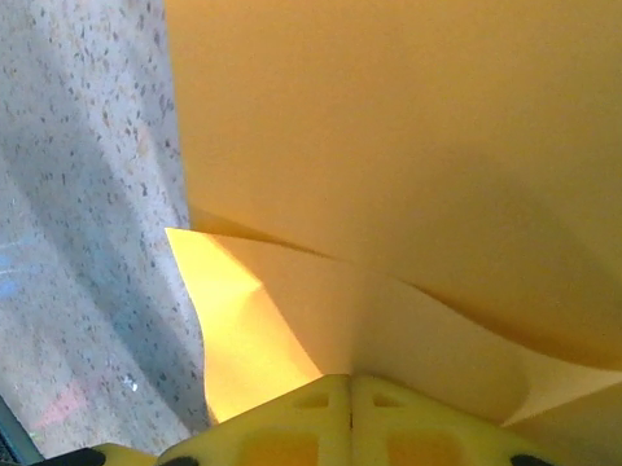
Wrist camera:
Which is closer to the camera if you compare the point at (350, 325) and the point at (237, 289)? The point at (350, 325).
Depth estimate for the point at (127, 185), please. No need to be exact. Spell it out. Fourteen centimetres.
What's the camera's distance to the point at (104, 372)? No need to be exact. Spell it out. Twenty centimetres.
